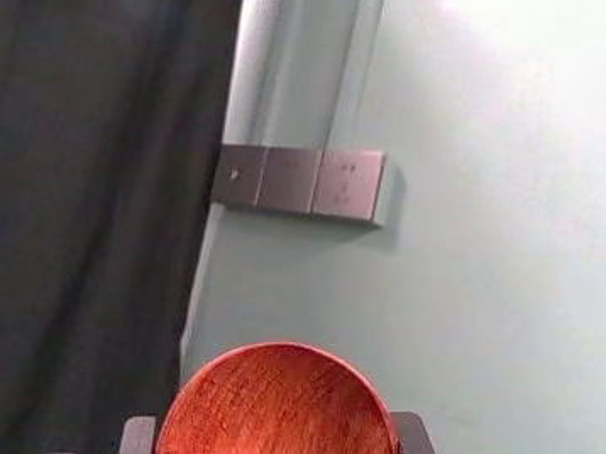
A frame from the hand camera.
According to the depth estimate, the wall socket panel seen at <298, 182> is 33.7 inches from the camera.
